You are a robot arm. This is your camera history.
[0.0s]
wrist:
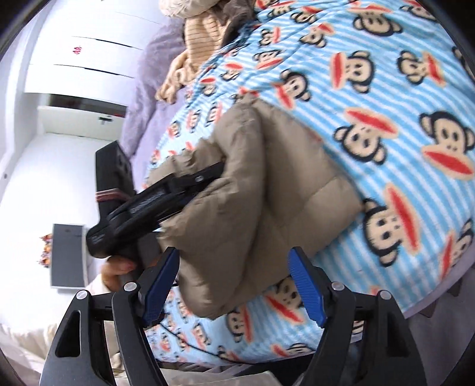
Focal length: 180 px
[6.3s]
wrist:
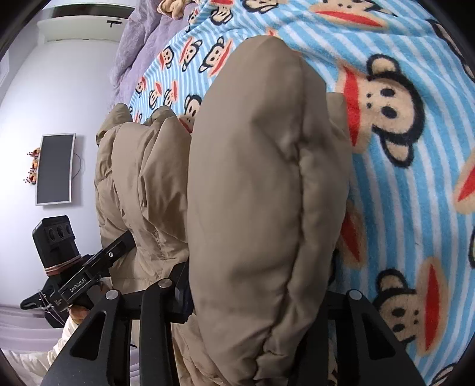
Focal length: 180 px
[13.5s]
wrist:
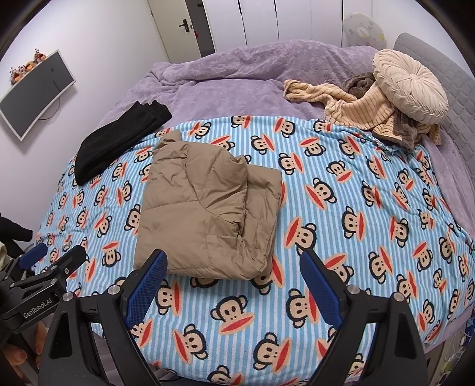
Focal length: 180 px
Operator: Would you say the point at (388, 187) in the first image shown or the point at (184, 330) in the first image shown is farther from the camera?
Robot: the point at (184, 330) in the first image shown
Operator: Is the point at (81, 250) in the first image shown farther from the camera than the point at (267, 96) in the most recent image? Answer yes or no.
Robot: yes
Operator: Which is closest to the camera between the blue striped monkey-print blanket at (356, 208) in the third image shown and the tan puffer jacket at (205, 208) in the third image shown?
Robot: the tan puffer jacket
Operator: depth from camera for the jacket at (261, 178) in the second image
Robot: 49 millimetres
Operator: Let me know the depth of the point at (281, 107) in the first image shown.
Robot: 270 millimetres
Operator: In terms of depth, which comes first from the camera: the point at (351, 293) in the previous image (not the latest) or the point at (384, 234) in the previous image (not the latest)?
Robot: the point at (351, 293) in the previous image (not the latest)
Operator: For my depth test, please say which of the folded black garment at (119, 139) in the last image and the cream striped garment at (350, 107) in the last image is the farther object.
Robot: the folded black garment
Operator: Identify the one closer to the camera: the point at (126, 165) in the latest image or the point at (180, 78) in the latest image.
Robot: the point at (126, 165) in the latest image
